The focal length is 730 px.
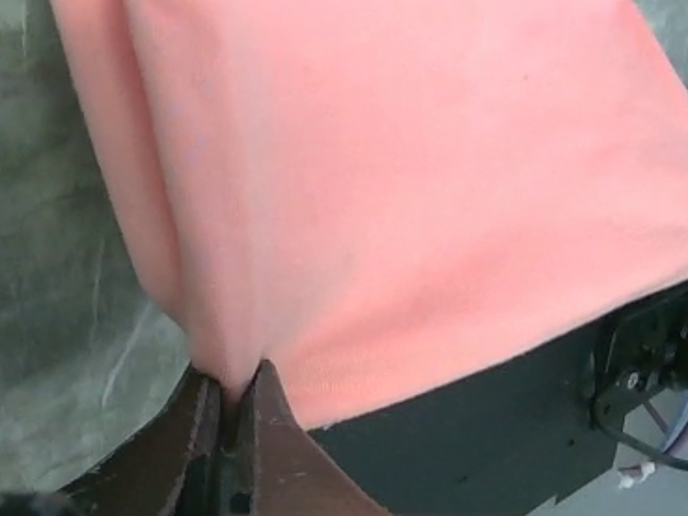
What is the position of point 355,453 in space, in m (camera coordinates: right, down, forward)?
(0.004, 0.075, 0.280)

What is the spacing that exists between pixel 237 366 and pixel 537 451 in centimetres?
29.4

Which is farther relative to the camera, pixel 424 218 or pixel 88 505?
pixel 424 218

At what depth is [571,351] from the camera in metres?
0.39

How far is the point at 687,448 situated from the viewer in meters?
0.57

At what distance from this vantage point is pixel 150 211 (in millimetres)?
150

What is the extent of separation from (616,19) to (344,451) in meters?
0.19

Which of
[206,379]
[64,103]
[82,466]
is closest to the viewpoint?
[206,379]

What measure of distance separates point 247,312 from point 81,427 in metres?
0.08

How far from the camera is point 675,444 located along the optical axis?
552 mm

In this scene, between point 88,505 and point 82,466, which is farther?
point 82,466

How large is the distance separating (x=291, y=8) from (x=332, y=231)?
0.194ft

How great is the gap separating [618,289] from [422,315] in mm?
81

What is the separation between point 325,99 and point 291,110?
0.51 inches

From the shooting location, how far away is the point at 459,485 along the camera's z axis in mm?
342

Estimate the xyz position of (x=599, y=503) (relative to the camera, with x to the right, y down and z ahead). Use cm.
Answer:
(16.2, 15.8, 47.6)

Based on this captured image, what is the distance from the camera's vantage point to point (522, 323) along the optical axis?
0.726 feet

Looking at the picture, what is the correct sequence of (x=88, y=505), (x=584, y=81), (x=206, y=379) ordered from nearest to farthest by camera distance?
(x=88, y=505) < (x=206, y=379) < (x=584, y=81)

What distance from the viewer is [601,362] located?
1.320 ft

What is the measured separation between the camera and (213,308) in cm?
14.4

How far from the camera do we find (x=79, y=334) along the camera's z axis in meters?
0.19

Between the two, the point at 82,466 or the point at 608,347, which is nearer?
the point at 82,466

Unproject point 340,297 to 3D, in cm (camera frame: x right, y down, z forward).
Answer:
(-0.1, 1.0, 18.7)
